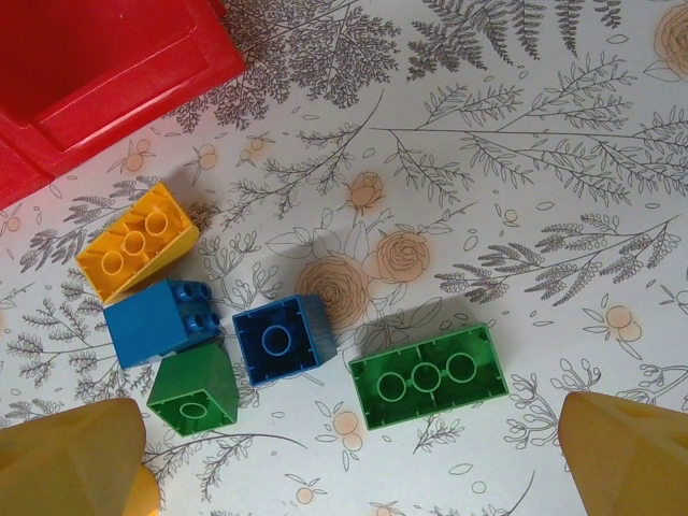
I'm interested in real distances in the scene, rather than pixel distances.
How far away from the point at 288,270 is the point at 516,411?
0.13 metres

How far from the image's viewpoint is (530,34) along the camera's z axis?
0.21 meters

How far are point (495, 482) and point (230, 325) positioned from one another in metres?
0.15

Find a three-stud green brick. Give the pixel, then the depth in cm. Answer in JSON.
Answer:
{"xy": [429, 376], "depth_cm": 19.0}

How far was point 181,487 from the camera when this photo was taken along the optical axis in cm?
22.3

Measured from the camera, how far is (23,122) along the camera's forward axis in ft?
0.67

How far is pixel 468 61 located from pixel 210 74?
0.13m

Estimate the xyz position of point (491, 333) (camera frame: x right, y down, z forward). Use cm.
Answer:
(7.0, 3.7, 20.2)

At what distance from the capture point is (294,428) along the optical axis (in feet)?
0.70

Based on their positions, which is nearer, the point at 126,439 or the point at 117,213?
the point at 126,439

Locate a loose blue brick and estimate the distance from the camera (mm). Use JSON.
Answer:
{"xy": [282, 339], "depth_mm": 186}

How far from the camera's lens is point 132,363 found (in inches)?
7.90

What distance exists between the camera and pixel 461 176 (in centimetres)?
21.2

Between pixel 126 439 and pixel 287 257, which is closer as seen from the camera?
pixel 126 439

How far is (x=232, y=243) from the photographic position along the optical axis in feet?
0.76

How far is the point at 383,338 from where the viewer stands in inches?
8.32

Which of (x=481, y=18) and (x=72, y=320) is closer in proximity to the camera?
(x=481, y=18)

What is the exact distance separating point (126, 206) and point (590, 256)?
25.2 cm

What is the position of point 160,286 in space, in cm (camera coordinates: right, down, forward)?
(-9.0, 1.4, 20.2)
